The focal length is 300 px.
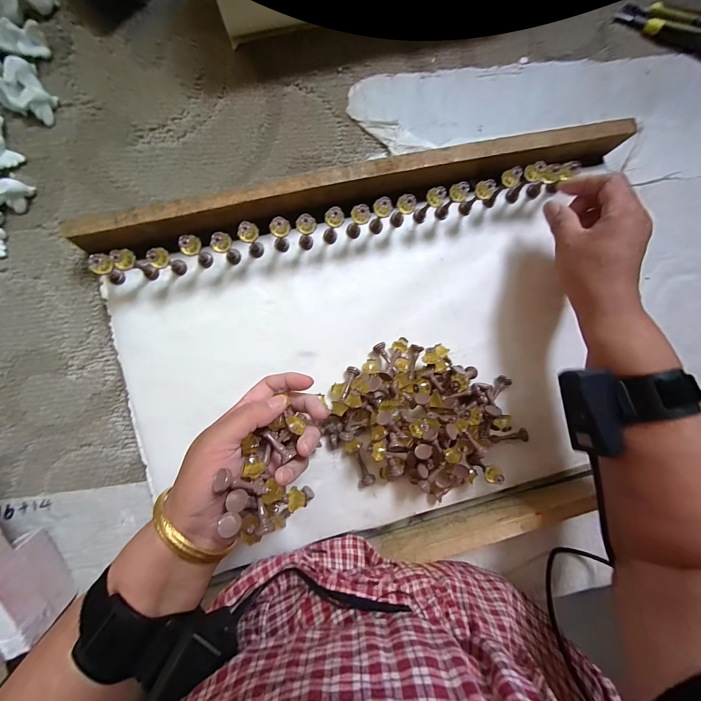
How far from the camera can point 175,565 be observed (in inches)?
8.06

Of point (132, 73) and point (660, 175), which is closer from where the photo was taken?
point (132, 73)

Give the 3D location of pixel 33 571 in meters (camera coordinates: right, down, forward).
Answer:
(-0.303, 0.211, 0.285)

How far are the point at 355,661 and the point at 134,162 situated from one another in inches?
18.37

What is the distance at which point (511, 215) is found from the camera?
0.355 metres

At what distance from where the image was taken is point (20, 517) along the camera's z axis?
1.013 feet

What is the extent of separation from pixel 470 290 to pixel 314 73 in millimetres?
308

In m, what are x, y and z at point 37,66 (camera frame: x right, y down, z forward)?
(-0.317, -0.287, 0.302)

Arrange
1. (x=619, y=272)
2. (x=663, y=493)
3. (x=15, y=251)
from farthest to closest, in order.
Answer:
(x=15, y=251) → (x=619, y=272) → (x=663, y=493)

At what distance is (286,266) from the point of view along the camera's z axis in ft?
1.070

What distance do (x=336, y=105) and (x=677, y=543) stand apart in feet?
1.656

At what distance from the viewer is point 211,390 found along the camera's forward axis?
317 millimetres

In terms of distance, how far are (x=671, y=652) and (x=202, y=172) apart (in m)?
0.528

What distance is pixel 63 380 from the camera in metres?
0.312

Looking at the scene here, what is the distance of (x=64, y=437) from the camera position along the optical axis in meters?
0.312

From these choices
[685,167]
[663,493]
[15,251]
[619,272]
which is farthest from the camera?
[685,167]

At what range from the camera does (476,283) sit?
34.8 centimetres

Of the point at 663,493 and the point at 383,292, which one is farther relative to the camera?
the point at 383,292

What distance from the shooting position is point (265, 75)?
1.109 feet

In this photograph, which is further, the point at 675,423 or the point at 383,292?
the point at 383,292

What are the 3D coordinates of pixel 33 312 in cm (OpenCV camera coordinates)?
(-32.9, -4.0, 30.9)

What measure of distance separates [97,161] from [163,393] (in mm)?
256

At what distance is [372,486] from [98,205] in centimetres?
42.3
